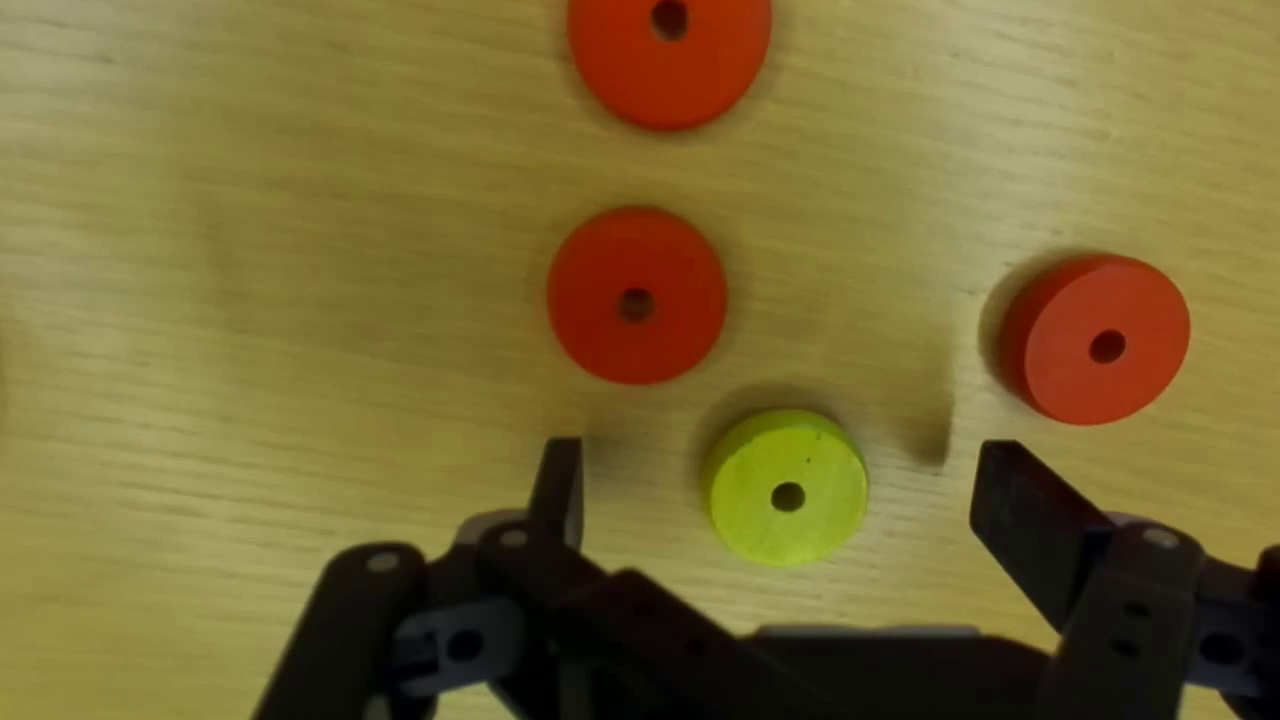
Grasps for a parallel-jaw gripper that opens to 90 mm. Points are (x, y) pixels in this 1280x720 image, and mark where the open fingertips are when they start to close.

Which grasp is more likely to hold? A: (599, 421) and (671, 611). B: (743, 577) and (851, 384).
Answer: B

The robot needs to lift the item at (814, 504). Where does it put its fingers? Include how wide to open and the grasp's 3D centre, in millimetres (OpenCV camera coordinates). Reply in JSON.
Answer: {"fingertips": [[663, 528], [899, 430]], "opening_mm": 59, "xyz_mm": [31, 27, 170]}

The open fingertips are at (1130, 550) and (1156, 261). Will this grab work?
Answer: No

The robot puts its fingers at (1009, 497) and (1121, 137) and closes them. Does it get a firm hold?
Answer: Yes

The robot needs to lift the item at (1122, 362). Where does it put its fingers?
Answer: [[1007, 448], [1167, 212]]

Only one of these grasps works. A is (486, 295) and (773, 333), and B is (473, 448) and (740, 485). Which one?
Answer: A

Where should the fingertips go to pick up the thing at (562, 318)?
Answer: [[497, 310], [774, 275]]

